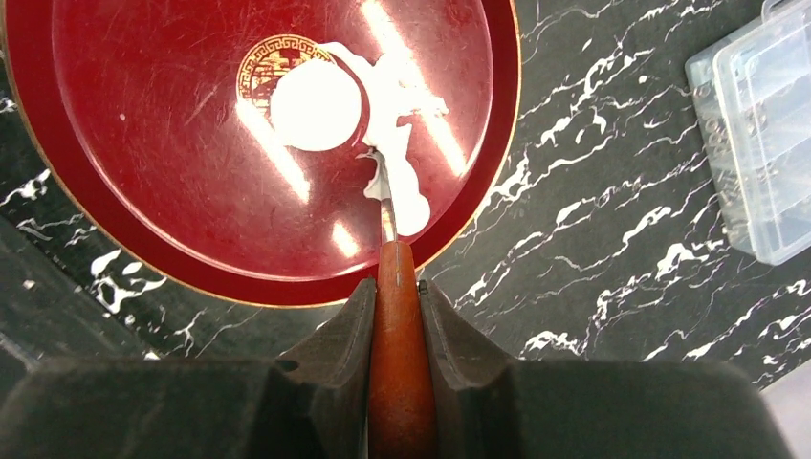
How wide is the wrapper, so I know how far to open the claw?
My estimate is 0.062 m.
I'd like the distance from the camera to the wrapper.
Roughly 0.283 m.
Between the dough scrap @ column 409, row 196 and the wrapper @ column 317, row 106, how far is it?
Just about 0.090 m.
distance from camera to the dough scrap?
Its depth is about 0.306 m.
